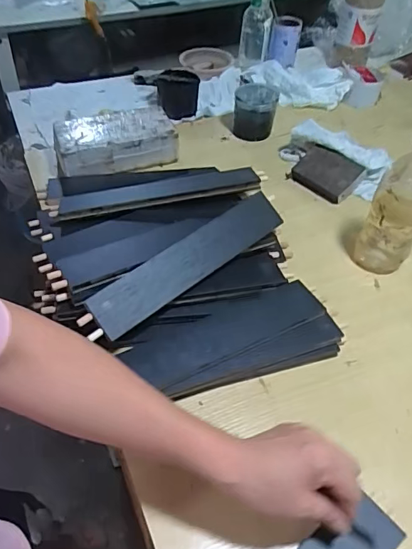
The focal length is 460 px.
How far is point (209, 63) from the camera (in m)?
1.083
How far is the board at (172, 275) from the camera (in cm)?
57.5
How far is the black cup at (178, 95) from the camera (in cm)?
96.1
